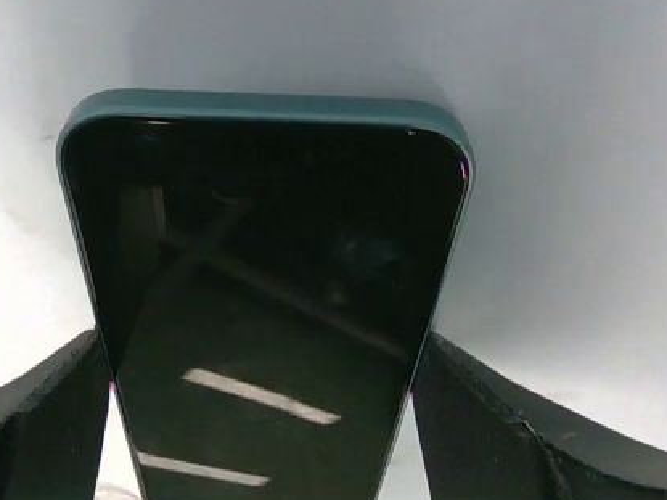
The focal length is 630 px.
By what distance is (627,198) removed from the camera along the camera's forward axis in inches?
4.34

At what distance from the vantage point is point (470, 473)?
0.342 feet

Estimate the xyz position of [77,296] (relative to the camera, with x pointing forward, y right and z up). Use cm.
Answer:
(17.8, -7.5, -1.4)

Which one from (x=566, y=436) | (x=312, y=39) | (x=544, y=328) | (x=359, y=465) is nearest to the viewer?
(x=566, y=436)

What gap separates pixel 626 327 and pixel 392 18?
0.076 meters

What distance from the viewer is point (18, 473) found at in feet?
0.270

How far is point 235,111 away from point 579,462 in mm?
70

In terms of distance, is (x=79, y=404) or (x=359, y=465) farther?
(x=359, y=465)

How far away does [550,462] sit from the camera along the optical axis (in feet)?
0.252

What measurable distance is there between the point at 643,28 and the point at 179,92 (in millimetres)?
73

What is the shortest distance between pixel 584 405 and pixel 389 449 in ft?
0.157

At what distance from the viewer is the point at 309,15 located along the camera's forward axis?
10.3cm

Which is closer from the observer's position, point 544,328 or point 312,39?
point 312,39

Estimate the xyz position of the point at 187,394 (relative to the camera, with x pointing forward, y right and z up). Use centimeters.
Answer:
(14.7, -3.5, -3.5)

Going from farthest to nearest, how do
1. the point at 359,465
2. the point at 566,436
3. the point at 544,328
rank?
1. the point at 359,465
2. the point at 544,328
3. the point at 566,436

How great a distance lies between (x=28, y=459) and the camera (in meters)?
0.086

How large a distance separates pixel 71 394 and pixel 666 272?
108 millimetres

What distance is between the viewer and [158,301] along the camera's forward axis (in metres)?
0.127

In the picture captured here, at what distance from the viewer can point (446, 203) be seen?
0.111 meters

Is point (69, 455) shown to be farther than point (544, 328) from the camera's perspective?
No

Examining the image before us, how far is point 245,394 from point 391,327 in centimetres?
4.1

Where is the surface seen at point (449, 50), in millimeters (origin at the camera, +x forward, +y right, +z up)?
(101, 18, 31)

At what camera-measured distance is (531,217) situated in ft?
0.387
